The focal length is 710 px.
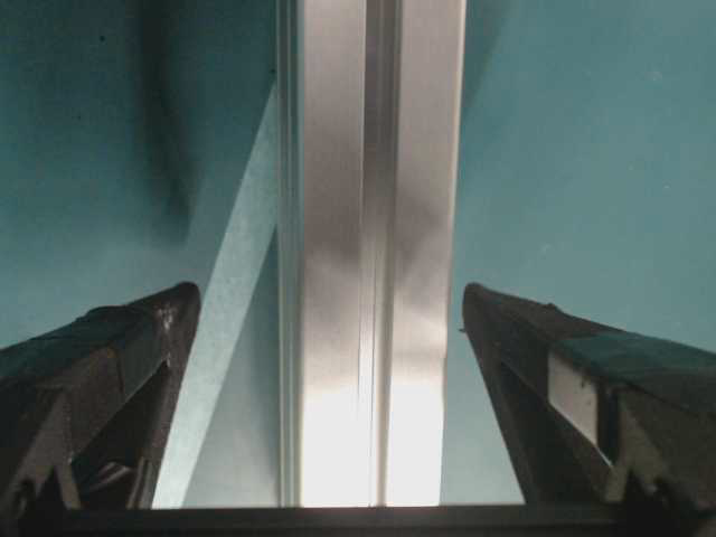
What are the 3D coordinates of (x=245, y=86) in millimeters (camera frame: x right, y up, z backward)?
(-23, 42, -168)

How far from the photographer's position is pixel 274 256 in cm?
18.0

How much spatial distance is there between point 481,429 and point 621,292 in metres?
0.054

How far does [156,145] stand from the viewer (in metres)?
0.168

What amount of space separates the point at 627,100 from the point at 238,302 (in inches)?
4.38

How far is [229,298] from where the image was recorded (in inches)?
7.12

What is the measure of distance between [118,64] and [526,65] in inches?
3.82

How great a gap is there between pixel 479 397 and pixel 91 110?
12.5 centimetres

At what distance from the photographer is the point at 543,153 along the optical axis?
0.590 ft

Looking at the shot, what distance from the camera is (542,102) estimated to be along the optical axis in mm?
177

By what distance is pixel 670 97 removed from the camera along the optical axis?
0.182m

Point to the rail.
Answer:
[369,281]

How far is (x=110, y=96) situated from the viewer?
0.164 m

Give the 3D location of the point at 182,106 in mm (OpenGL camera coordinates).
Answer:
(-38, 37, -167)

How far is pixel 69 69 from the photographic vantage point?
0.161 m
